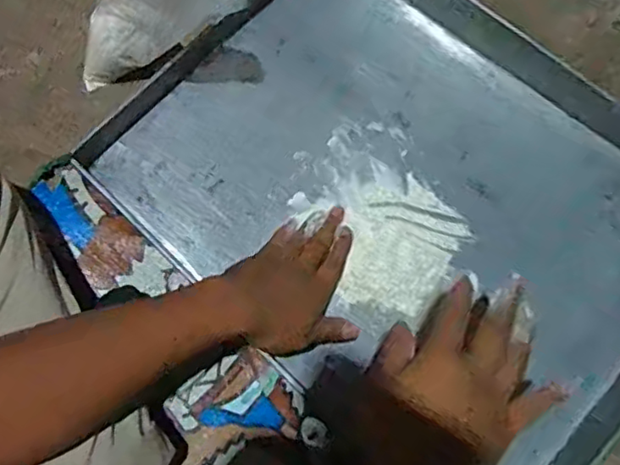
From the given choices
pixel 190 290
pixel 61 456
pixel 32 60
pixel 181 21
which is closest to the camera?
pixel 61 456

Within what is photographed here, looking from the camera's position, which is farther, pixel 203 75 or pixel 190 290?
pixel 203 75

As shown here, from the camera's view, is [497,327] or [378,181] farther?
[378,181]

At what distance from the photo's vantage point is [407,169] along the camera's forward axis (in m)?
0.659

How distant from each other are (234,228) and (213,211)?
28 millimetres

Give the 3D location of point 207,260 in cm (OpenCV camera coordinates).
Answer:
(-10.1, 2.8, 58.7)

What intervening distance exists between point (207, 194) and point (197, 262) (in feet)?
0.243

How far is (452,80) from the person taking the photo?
27.32 inches

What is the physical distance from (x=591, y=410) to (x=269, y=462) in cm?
28.9

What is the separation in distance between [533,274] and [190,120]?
1.205 feet

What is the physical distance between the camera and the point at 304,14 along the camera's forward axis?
0.675m

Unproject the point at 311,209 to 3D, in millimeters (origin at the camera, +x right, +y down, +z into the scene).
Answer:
(-3, -23, 622)

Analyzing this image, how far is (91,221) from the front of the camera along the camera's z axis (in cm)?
56.8

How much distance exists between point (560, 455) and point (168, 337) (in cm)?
38.0

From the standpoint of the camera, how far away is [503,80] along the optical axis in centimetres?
70.1

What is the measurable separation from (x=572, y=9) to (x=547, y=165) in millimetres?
191

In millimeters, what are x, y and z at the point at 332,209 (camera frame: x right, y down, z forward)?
(18, -23, 625)

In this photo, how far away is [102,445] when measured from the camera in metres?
0.420

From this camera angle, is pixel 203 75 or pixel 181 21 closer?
pixel 181 21

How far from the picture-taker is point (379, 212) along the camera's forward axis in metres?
0.637

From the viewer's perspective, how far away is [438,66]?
27.35 inches

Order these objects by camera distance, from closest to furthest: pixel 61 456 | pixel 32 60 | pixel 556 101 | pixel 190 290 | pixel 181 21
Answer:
pixel 61 456
pixel 190 290
pixel 181 21
pixel 32 60
pixel 556 101

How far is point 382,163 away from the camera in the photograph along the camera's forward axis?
0.655 meters
